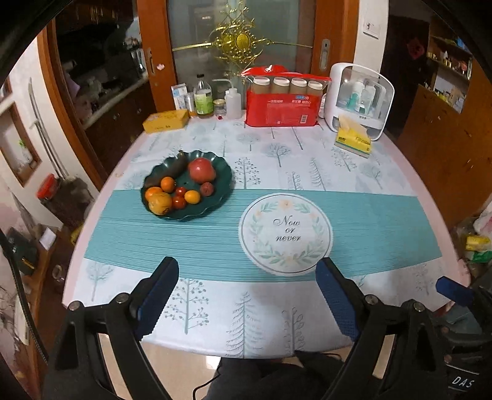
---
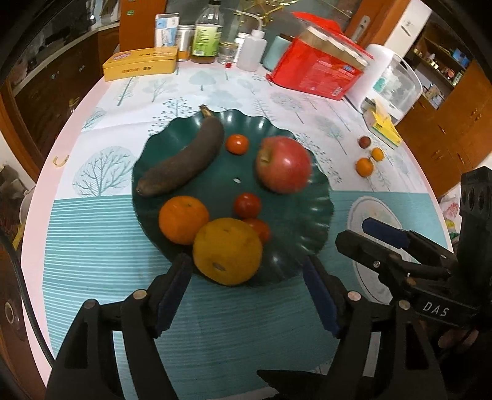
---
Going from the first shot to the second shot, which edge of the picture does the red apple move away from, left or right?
left

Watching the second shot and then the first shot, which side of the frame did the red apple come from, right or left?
right

